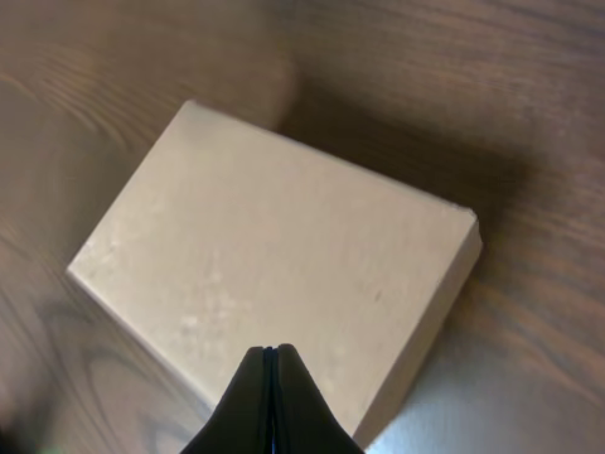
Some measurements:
Q: I'd like the distance from the camera to the spot at pixel [199, 81]. Report lengths in mm. Leave out the unit.
A: 403
Q: Say which is nearer to the lens: the spot at pixel [511, 43] or the spot at pixel [4, 163].
A: spot at pixel [511, 43]
Q: i need the depth for the spot at pixel [58, 405]
Report lengths in mm. Leave out the unit.
A: 424
Q: distance camera the spot at pixel [15, 230]
Report lengths in mm. Leave out the unit.
A: 508
Q: Tell me the distance from the viewpoint to the spot at pixel [285, 271]. Report lengths in mm. Leave out the unit.
A: 215
